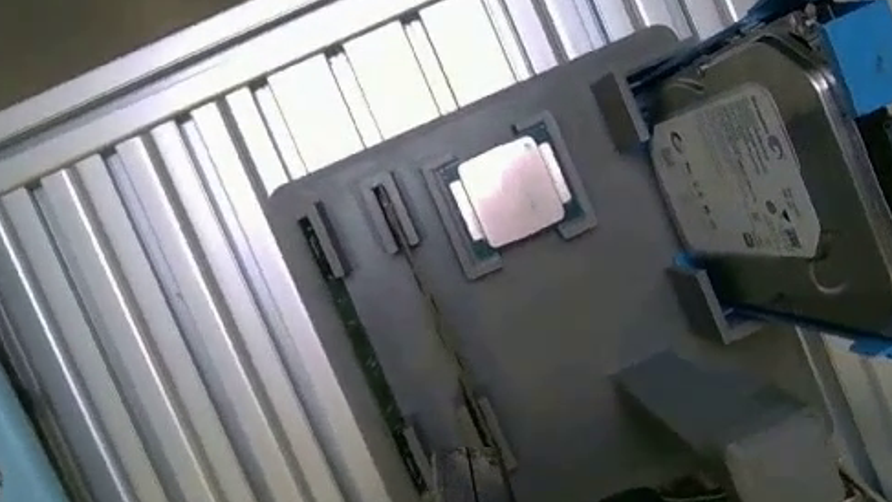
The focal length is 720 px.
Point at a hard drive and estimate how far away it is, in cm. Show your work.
Location: (806, 204)
Edges: (738, 39), (865, 334)
Apparent span = sqrt((865 - 738)**2 + (334 - 39)**2) = 321 px
Real span ~ 10.0 cm
Depth = focal length * real span / apparent span = 720 * 10.0 / 321 = 22.4 cm
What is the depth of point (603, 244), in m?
0.341
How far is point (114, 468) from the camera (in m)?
0.355
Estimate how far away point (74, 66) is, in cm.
120.2
